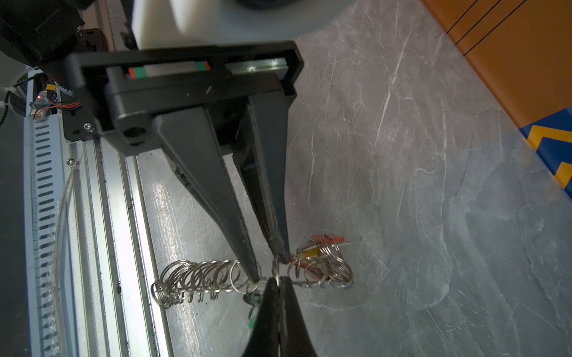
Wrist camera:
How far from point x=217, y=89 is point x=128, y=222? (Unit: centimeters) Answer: Around 27.7 cm.
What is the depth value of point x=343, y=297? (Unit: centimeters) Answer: Around 27.7 cm.
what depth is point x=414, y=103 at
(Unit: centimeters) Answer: Around 40.4 cm.
